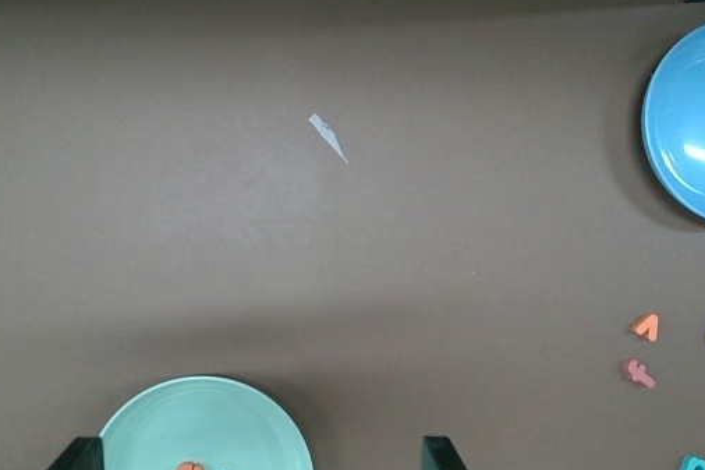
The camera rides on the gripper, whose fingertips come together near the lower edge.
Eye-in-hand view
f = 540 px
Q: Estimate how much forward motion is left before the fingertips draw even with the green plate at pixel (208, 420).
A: 31.2cm
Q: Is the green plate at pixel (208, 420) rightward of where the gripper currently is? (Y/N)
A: N
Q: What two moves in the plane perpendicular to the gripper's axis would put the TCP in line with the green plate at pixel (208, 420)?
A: 7.1cm left, 12.4cm down
